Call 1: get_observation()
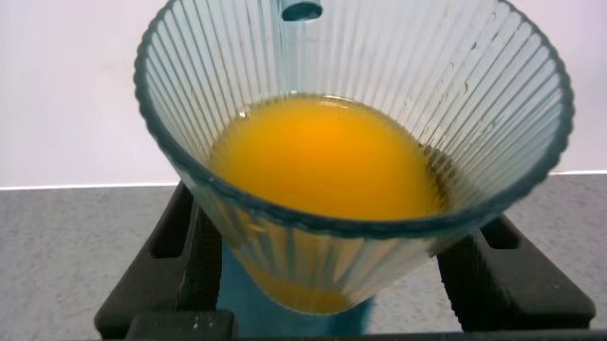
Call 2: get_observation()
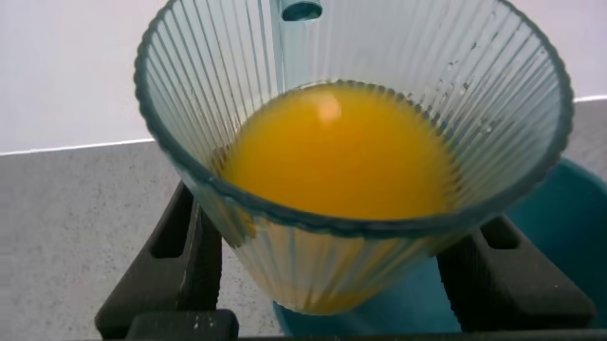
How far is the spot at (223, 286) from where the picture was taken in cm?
33.3
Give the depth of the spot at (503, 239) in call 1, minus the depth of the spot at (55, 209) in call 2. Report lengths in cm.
-39.7
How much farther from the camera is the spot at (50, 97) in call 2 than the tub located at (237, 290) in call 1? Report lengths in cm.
8.6
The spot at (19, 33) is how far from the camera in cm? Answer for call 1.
30.7
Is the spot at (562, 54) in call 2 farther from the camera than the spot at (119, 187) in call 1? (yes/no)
No.
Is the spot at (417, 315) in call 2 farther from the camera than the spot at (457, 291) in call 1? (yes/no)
Yes.
